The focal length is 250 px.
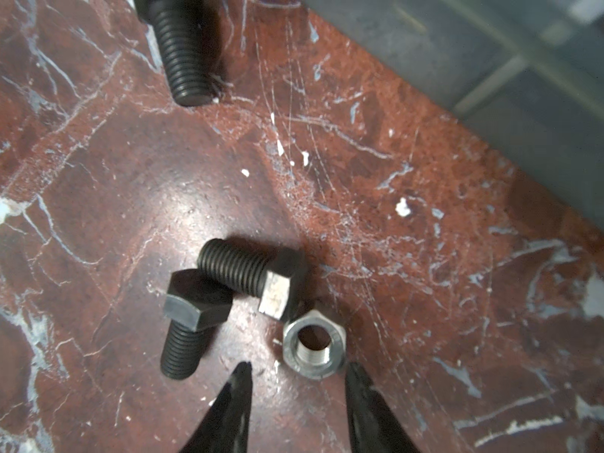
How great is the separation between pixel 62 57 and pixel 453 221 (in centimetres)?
18.2

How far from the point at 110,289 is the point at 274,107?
0.11 metres

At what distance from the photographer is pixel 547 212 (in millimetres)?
94

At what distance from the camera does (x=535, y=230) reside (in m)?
0.10

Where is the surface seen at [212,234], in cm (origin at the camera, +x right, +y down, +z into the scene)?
(-3.9, 0.3, 11.1)

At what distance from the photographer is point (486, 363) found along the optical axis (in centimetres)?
10.1

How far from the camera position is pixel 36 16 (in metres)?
0.11

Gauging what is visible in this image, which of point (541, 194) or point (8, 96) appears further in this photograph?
point (8, 96)

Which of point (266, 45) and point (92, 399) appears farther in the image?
point (92, 399)

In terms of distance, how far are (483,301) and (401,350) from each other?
1.42 inches

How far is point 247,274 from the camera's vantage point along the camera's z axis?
9.2cm

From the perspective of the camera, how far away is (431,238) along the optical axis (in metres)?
0.10

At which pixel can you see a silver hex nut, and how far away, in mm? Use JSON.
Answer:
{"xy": [313, 344], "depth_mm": 108}

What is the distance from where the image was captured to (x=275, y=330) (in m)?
0.11

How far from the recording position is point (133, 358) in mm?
121

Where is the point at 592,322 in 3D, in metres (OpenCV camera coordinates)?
(0.106, 0.032, 0.095)

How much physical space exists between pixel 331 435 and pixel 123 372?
102 mm

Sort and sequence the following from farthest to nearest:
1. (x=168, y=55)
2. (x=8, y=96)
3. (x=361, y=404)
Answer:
(x=8, y=96) → (x=168, y=55) → (x=361, y=404)
